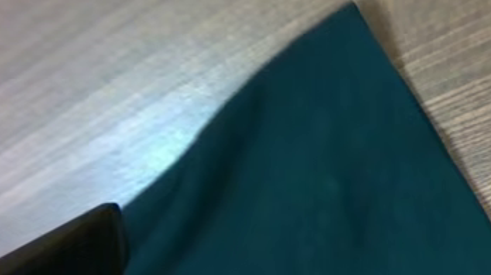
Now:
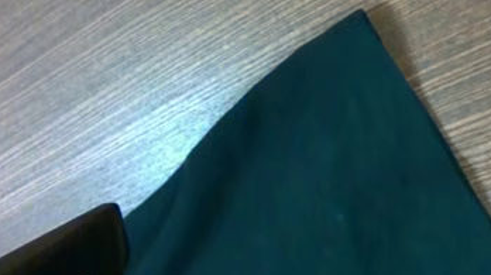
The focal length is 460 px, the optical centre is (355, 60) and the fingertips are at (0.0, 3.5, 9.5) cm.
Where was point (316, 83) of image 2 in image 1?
[312, 68]
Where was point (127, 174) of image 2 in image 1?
[139, 156]
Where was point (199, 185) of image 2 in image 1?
[206, 164]
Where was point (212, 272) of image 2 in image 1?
[217, 244]
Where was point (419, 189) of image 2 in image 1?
[404, 160]
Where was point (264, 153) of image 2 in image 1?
[266, 132]
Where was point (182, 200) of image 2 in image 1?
[190, 180]
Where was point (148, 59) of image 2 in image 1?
[159, 51]
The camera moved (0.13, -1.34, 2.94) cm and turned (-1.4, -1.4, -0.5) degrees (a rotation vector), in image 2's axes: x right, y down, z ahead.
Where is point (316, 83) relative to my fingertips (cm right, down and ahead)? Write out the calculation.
Match in image 1: (312, 68)
Lens distortion: small
Corrected for the turn = (312, 68) rotated by (1.4, 1.4, 0.5) degrees = (323, 56)
Parallax in y = 56 - 83 = -27 px
Pixels from centre = 56 - 60 = -4 px
Depth = (focal length * move down - pixels from centre * move ahead) / parallax = (460 * (-1.34) - (-4) * 2.94) / (-27) = (-616.4 - (-11.76)) / (-27) = -604.64 / (-27) = 22.4 cm
Right of the camera = (x - centre x) * depth / focal length = (316 - 355) * 22.4 / 460 = -1.9 cm
Down from the camera = (y - centre y) * depth / focal length = (83 - 60) * 22.4 / 460 = 1.1 cm
Offset = (right, down, depth) - fingertips = (-1.9, 1.1, 22.4) - (0.0, 3.5, 9.5) = (-1.9, -2.4, 12.9) cm
Is that point where the fingertips would close? no
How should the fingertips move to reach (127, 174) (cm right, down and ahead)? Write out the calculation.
Match in image 1: (139, 156)
Lens distortion: small
Corrected for the turn = (139, 156) rotated by (1.4, 1.4, 0.5) degrees = (153, 142)
Parallax in y = 142 - 174 = -32 px
Pixels from centre = 142 - 60 = 82 px
Depth = (focal length * move down - pixels from centre * move ahead) / parallax = (460 * (-1.34) - 82 * 2.94) / (-32) = (-616.4 - 241.08) / (-32) = -857.48 / (-32) = 26.8 cm
Right of the camera = (x - centre x) * depth / focal length = (127 - 355) * 26.8 / 460 = -13.3 cm
Down from the camera = (y - centre y) * depth / focal length = (174 - 60) * 26.8 / 460 = 6.6 cm
Offset = (right, down, depth) - fingertips = (-13.3, 6.6, 26.8) - (0.0, 3.5, 9.5) = (-13.3, 3.1, 17.3) cm
Is that point where the fingertips would close? no
